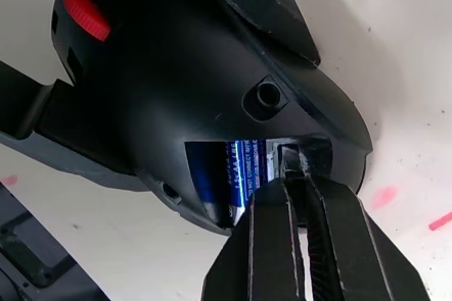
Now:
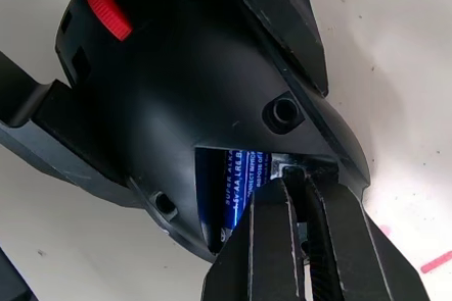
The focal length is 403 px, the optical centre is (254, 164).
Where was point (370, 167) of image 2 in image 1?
[372, 132]
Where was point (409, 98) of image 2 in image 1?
[409, 58]
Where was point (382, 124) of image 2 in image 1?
[382, 87]
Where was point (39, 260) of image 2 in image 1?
[75, 233]
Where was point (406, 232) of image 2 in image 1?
[412, 192]
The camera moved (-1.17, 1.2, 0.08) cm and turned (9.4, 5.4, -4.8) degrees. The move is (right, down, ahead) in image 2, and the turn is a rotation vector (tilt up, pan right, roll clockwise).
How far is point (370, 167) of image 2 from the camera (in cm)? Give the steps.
In image 1: (372, 132)
Lens distortion: small
With the camera's turn undone = (372, 132) rotated by (-9.4, -5.4, 4.8) degrees = (331, 206)
Disparity in x = 331 − 370 = -39 px
Pixels from centre = 331 − 254 = 77 px
Depth = (focal length × move right − pixels from centre × move ahead) ÷ disparity = (403 × (-1.17) − 77 × 0.08) ÷ (-39) = (-471.51 − 6.16) ÷ (-39) = -477.67 ÷ (-39) = 12.2 cm
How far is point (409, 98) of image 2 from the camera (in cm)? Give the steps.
In image 1: (409, 58)
Lens distortion: small
With the camera's turn undone = (409, 58) rotated by (-9.4, -5.4, 4.8) degrees = (368, 139)
Disparity in x = 368 − 409 = -41 px
Pixels from centre = 368 − 254 = 114 px
Depth = (focal length × move right − pixels from centre × move ahead) ÷ disparity = (403 × (-1.17) − 114 × 0.08) ÷ (-41) = (-471.51 − 9.12) ÷ (-41) = -480.63 ÷ (-41) = 11.7 cm
